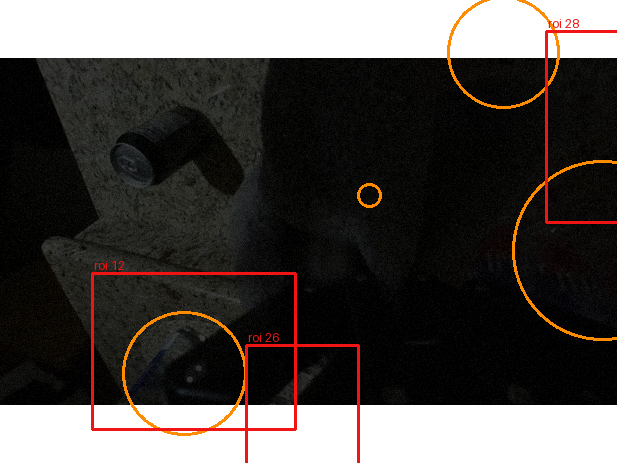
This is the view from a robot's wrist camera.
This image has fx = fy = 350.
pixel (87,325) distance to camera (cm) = 68
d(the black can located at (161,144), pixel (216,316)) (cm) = 26
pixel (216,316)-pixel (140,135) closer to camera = pixel (140,135)
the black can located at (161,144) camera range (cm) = 39
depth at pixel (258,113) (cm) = 44
